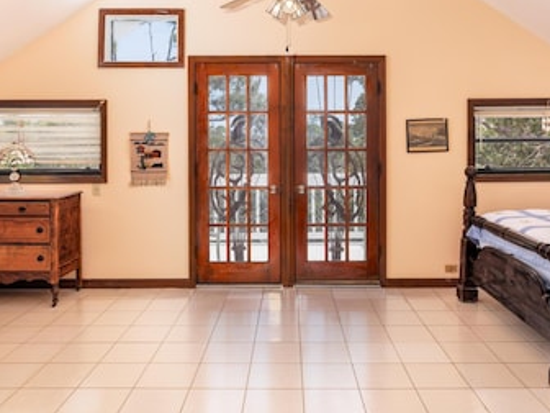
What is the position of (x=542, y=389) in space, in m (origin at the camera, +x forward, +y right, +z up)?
(3.27, 1.48, -1.00)

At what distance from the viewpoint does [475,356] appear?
3778 millimetres

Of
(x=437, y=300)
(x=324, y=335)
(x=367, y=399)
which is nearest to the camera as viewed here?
(x=367, y=399)

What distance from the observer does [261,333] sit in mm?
4304

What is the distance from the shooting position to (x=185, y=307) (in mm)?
5026

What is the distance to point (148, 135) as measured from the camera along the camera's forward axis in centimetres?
548

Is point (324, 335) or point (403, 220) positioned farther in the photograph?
point (403, 220)

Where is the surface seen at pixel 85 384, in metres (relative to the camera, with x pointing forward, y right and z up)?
(3.47, -1.07, -1.00)

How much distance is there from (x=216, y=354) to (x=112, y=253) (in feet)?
7.07

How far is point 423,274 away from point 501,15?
8.37 ft

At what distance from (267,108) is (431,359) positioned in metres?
2.77

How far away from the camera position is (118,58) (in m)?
5.45

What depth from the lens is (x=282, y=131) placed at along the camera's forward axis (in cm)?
548

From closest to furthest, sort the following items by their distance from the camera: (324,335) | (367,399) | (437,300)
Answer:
(367,399) < (324,335) < (437,300)

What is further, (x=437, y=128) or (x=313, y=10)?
(x=437, y=128)

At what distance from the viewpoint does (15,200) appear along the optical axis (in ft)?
16.2

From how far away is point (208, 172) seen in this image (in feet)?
18.3

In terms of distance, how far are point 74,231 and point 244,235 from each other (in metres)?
1.54

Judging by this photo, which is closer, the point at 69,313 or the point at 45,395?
the point at 45,395

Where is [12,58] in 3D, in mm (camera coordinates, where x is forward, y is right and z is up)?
(5459, -2444, 1392)

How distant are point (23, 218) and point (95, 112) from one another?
119 centimetres

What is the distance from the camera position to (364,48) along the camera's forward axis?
5.36m

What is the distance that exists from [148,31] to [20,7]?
3.78 ft
